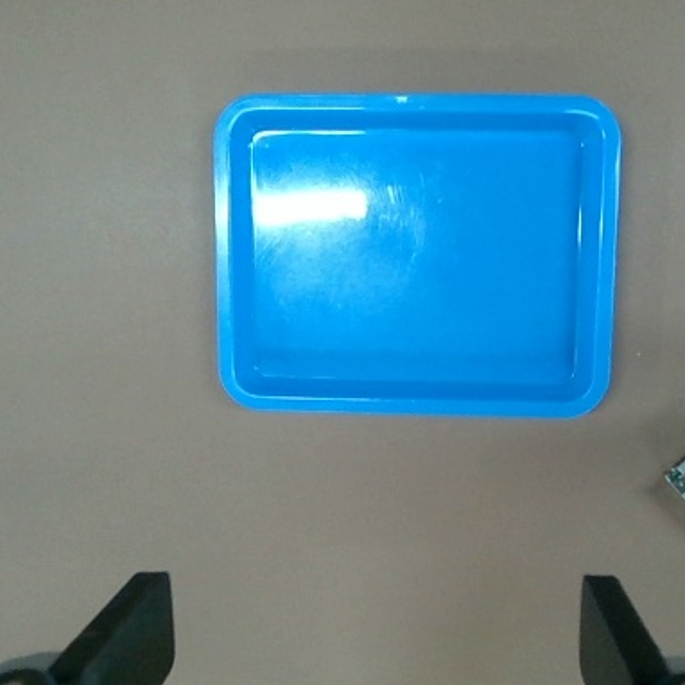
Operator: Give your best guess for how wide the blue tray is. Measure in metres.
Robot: About 0.331 m.
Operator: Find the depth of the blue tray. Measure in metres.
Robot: About 0.605 m.
